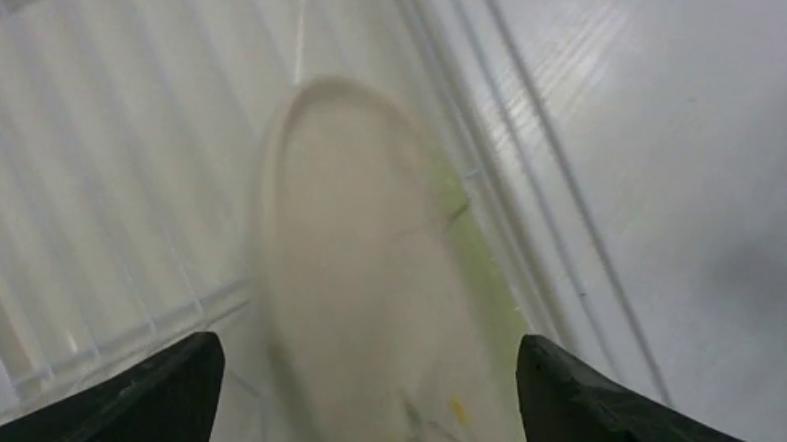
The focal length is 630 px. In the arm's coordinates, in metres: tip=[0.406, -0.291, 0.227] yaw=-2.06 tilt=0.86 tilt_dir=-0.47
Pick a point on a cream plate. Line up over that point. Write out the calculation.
Cream plate: pixel (387, 364)
Where the gripper would land: (373, 330)
Error right in the image: about 0.003 m
Error up in the image: about -0.011 m
Image right, in the arm's axes = (cos(yaw), sin(yaw)) = (cos(-2.06), sin(-2.06)) = (-0.470, -0.883)
Image up, in the arm's axes = (-sin(yaw), cos(yaw)) = (0.883, -0.470)
Move = error right * image right + error up * image up = 0.003 * (-0.470, -0.883) + (-0.011) * (0.883, -0.470) = (-0.011, 0.003) m
Target = tip + move = (0.406, -0.291) + (-0.011, 0.003) = (0.395, -0.288) m
Length of the move = sqrt((-0.011)^2 + 0.003^2) = 0.011 m
Lined up to begin with (within 0.02 m)? 0.011 < 0.02, so yes
